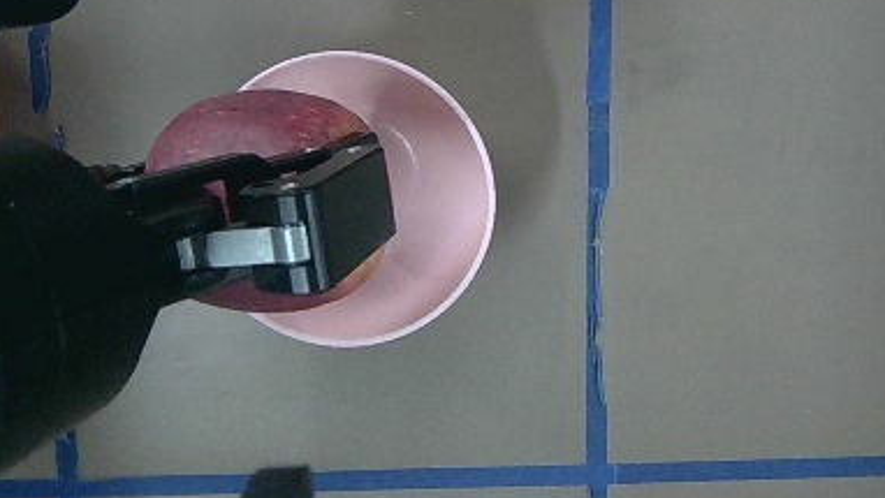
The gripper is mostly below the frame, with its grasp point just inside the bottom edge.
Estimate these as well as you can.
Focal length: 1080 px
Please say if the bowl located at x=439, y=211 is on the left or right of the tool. Left.
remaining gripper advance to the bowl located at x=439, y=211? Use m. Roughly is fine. 0.32 metres.
